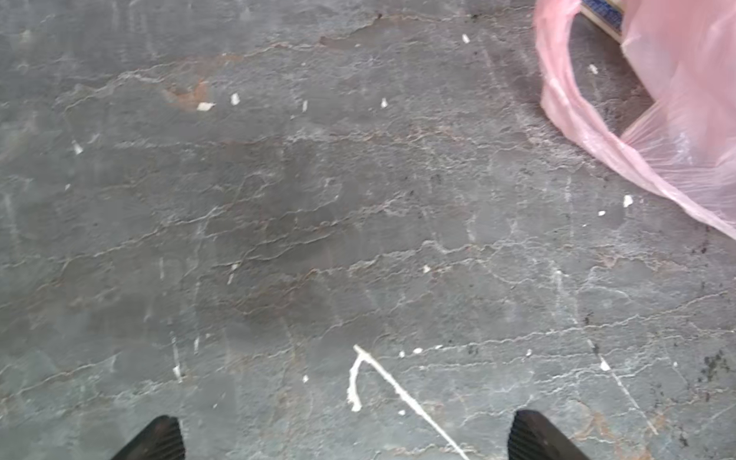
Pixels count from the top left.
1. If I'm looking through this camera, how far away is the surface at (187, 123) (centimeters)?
That's 18.1 cm.
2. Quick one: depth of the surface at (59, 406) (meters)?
Somewhere near 0.155 m.
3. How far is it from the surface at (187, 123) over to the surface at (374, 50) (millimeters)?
Around 99 mm.
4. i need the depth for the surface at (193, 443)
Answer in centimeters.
16.0 cm or so.
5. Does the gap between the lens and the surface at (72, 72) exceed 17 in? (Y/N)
N
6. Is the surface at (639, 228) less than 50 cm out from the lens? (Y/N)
Y
